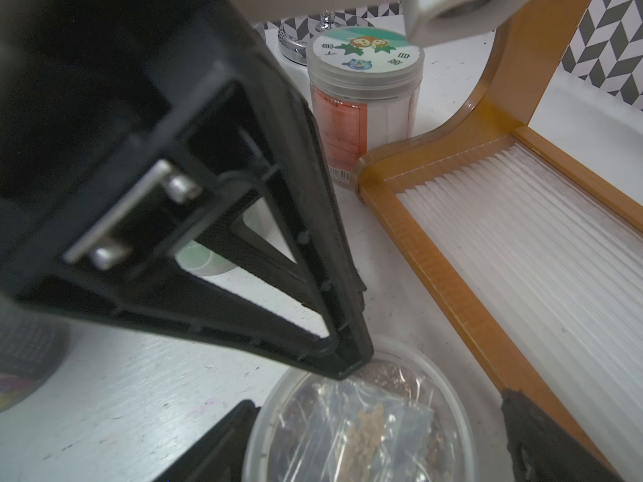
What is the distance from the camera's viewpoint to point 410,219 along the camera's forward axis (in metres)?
0.187

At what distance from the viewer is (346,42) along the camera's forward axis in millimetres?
199

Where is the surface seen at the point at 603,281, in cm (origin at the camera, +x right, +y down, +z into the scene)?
(20.3, 2.7, 16.7)

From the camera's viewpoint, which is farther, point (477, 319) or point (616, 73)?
point (616, 73)

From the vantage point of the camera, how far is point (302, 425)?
89mm

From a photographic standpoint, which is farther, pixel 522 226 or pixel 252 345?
pixel 522 226

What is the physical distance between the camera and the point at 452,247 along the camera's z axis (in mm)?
193

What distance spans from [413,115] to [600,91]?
1.201 feet

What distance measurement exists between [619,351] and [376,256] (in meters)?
0.161

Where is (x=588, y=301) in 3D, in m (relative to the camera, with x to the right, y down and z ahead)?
(0.183, 0.039, 0.159)

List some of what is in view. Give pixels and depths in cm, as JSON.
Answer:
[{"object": "seed container", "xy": [359, 436], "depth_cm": 8.4}]

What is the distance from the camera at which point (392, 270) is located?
18.8 cm

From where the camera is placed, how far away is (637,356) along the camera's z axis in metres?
0.136

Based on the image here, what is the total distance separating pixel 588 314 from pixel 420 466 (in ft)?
0.548

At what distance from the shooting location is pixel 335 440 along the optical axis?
85 millimetres

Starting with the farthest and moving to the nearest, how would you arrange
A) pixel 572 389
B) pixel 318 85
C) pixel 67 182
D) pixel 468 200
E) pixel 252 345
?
1. pixel 468 200
2. pixel 318 85
3. pixel 572 389
4. pixel 252 345
5. pixel 67 182

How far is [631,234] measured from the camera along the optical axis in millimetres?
186
